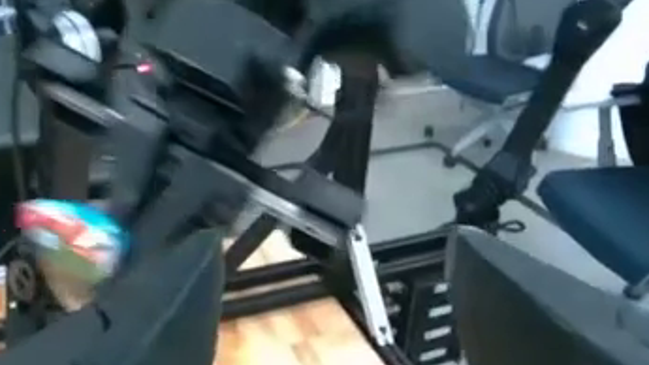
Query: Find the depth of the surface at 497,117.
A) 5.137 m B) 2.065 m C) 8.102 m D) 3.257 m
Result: D)
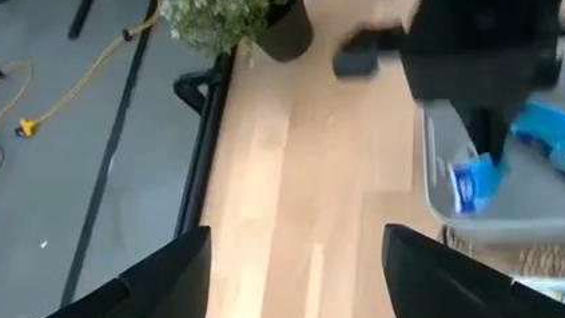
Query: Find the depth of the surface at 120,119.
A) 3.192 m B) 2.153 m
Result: B)
